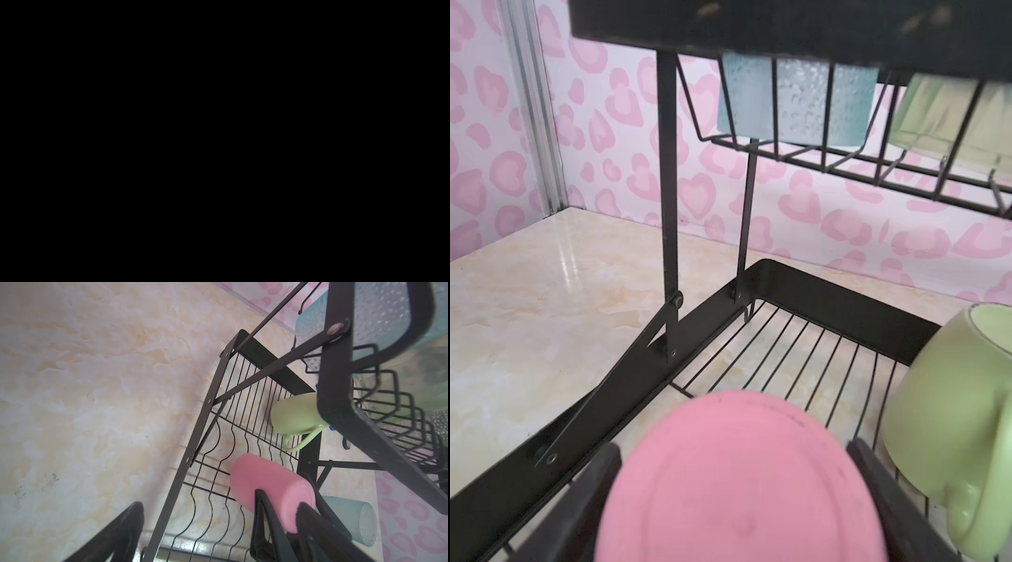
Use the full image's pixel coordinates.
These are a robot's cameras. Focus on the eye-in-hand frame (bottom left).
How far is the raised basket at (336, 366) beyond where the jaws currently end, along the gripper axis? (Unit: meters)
0.032
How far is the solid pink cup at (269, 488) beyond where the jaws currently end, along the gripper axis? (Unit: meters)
0.075
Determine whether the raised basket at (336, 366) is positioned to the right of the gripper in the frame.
Yes
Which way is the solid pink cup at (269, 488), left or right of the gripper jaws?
right
